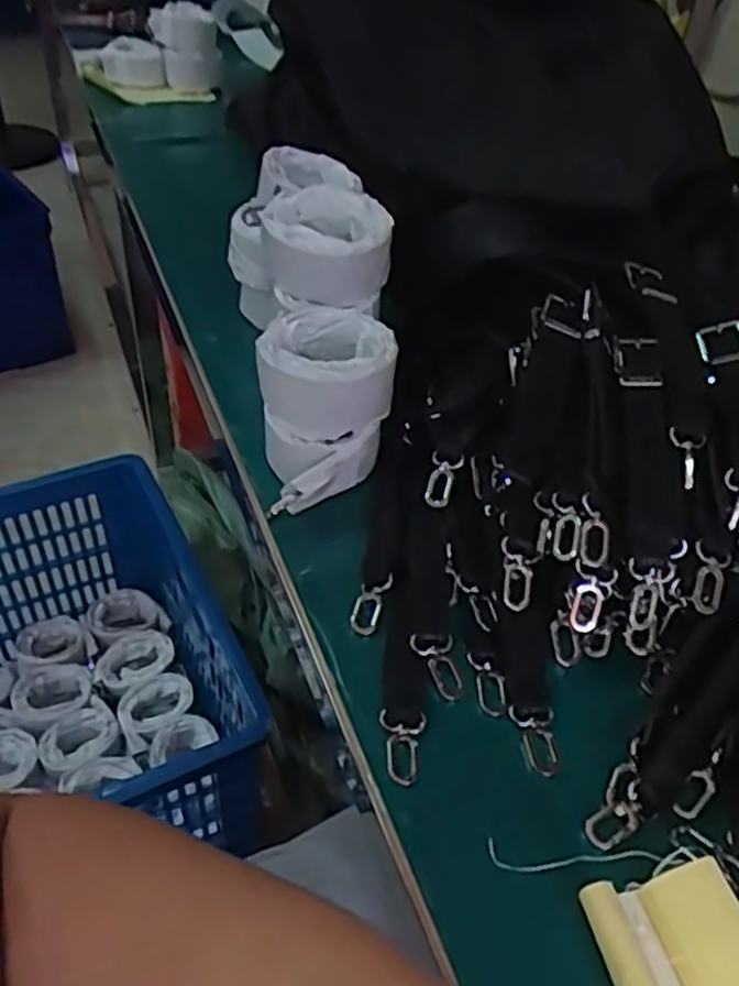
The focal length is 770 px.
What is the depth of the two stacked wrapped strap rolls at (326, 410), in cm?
56.3
